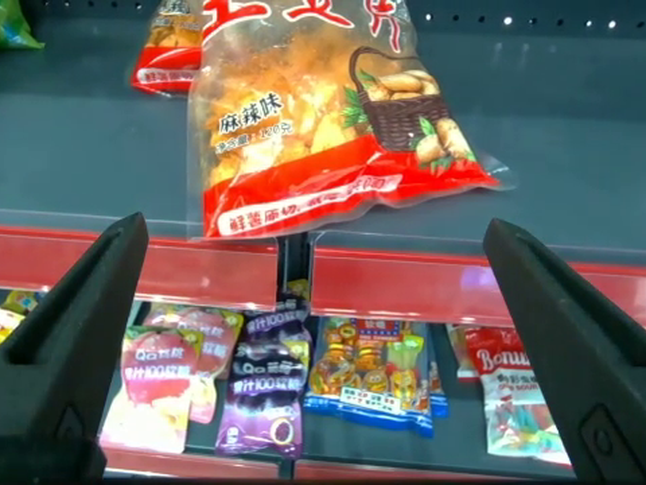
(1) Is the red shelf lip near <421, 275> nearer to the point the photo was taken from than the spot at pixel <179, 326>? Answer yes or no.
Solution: Yes
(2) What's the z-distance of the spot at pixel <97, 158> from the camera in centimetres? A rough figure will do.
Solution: 29 centimetres
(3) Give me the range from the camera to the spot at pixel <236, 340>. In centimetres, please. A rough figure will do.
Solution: 59 centimetres
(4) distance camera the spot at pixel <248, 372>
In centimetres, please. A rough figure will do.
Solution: 56 centimetres
